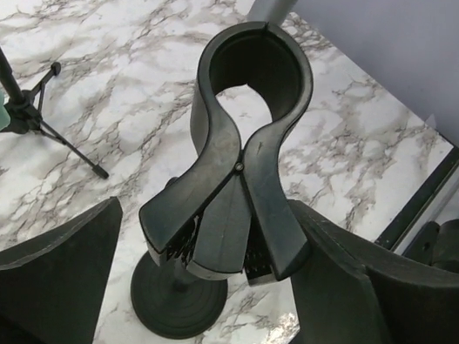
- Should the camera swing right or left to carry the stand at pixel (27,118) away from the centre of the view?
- right
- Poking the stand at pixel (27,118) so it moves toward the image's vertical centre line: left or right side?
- left
